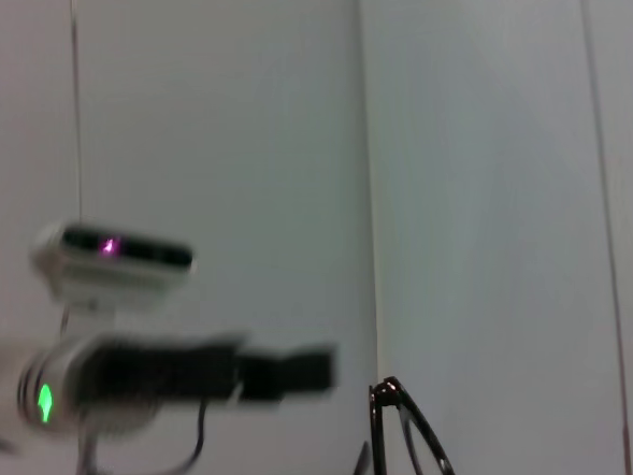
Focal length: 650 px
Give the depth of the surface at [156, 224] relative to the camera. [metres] 0.80
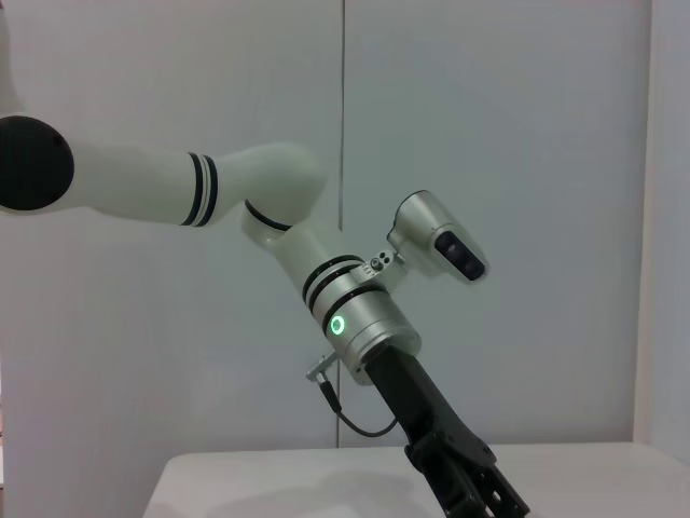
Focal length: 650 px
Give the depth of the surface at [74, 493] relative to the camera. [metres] 0.82
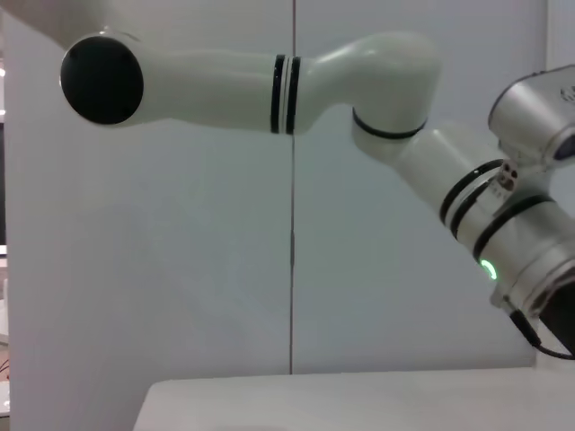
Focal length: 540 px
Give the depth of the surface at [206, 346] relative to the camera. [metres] 0.81
